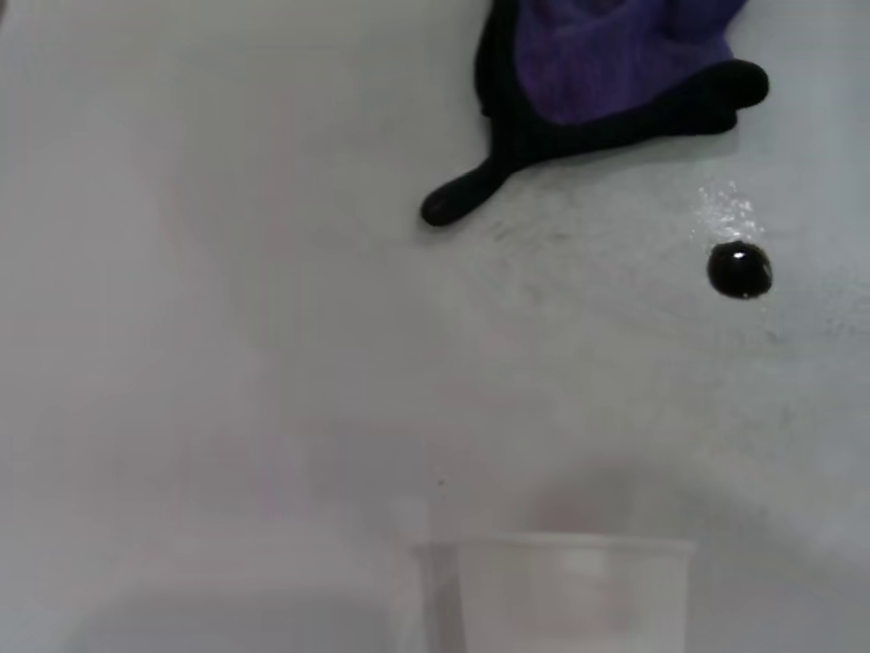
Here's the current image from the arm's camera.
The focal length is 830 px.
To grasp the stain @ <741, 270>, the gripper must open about 1 inch.
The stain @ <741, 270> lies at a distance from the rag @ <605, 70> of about 4 inches.
